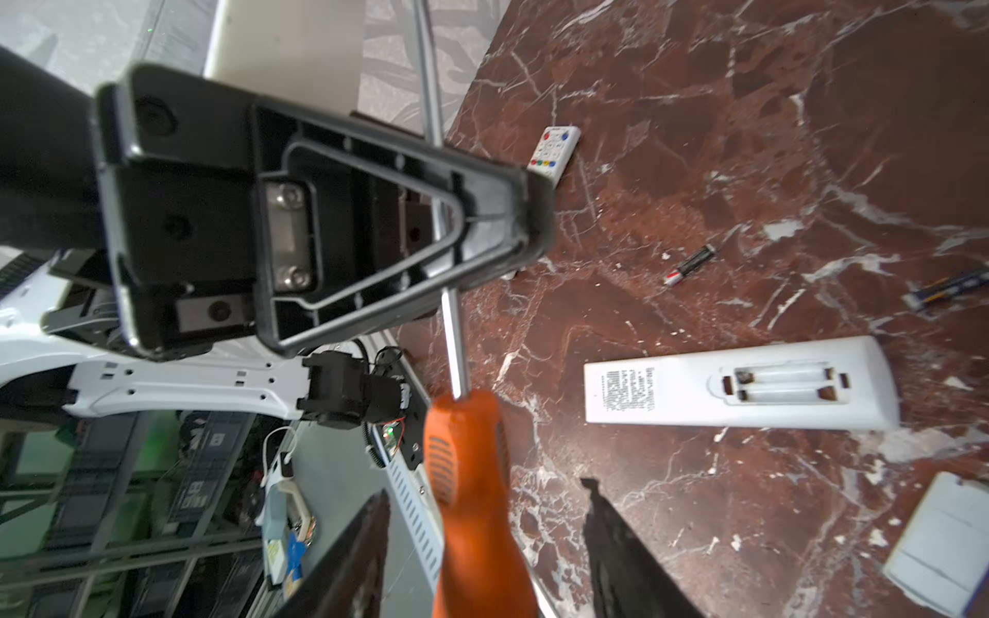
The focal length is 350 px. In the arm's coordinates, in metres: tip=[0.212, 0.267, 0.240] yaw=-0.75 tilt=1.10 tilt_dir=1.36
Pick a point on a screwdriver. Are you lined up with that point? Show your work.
Screwdriver: at (482, 586)
Going straight down, the gripper lands at: (477, 511)
Error right in the image ≈ 0.007 m
Error up in the image ≈ -0.014 m
Image right, in the arm's axes = (cos(yaw), sin(yaw)) = (cos(-0.75), sin(-0.75)) = (0.732, -0.682)
Image up, in the arm's axes = (-sin(yaw), cos(yaw)) = (0.682, 0.732)
Move = error right × image right + error up × image up = 0.007 × (0.732, -0.682) + (-0.014) × (0.682, 0.732) = (-0.004, -0.015) m
Goal = tip + move = (0.212, 0.267) + (-0.004, -0.015) = (0.208, 0.252) m
Length of the move = √((-0.004)² + (-0.015)²) = 0.016 m
Lined up (within 0.02 m)? 0.016 < 0.02, so yes
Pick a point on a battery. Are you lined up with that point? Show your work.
Battery: at (705, 254)
Going straight down, the gripper lands at: (477, 511)
Error right in the image ≈ 0.035 m
Error up in the image ≈ 0.156 m
Image right, in the arm's axes = (cos(yaw), sin(yaw)) = (cos(-0.75), sin(-0.75)) = (0.732, -0.682)
Image up, in the arm's axes = (-sin(yaw), cos(yaw)) = (0.682, 0.732)
Move = error right × image right + error up × image up = 0.035 × (0.732, -0.682) + 0.156 × (0.682, 0.732) = (0.132, 0.090) m
Goal = tip + move = (0.212, 0.267) + (0.132, 0.090) = (0.344, 0.357) m
Length of the move = √(0.132² + 0.090²) = 0.160 m
Lined up (within 0.02 m)? 0.160 ≥ 0.02, so no
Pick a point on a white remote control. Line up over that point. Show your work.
White remote control: at (558, 140)
Going straight down, the gripper lands at: (477, 511)
Error right in the image ≈ -0.072 m (as if seen from straight overhead; perspective puts the point's pixel right of the landing spot)
Error up in the image ≈ 0.343 m
Image right, in the arm's axes = (cos(yaw), sin(yaw)) = (cos(-0.75), sin(-0.75)) = (0.732, -0.682)
Image up, in the arm's axes = (-sin(yaw), cos(yaw)) = (0.682, 0.732)
Move = error right × image right + error up × image up = -0.072 × (0.732, -0.682) + 0.343 × (0.682, 0.732) = (0.181, 0.300) m
Goal = tip + move = (0.212, 0.267) + (0.181, 0.300) = (0.393, 0.567) m
Length of the move = √(0.181² + 0.300²) = 0.350 m
Lined up before the move (within 0.02 m)? 0.350 ≥ 0.02, so no
